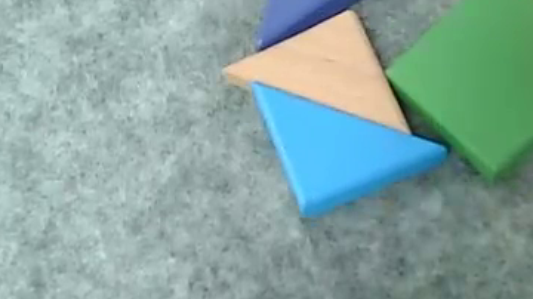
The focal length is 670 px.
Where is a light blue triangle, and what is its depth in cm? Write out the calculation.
Position in the image: (339, 157)
Edge pixels: (317, 215), (351, 115)
Size in the image = √((351 − 317)² + (215 − 115)²) = 106 px
Physical size ≈ 2.3 cm
Depth = focal length × physical size ÷ size in the image = 670 × 2.3 ÷ 106 = 14.5 cm
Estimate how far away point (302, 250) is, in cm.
15.4
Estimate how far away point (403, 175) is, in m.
0.148
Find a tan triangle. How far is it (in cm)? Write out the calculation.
Position in the image: (330, 67)
Edge pixels: (316, 101), (340, 14)
Size in the image = √((340 − 316)² + (101 − 14)²) = 90 px
Physical size ≈ 2.2 cm
Depth = focal length × physical size ÷ size in the image = 670 × 2.2 ÷ 90 = 16.4 cm
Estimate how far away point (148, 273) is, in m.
0.159
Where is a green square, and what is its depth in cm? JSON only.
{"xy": [484, 74], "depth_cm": 14.3}
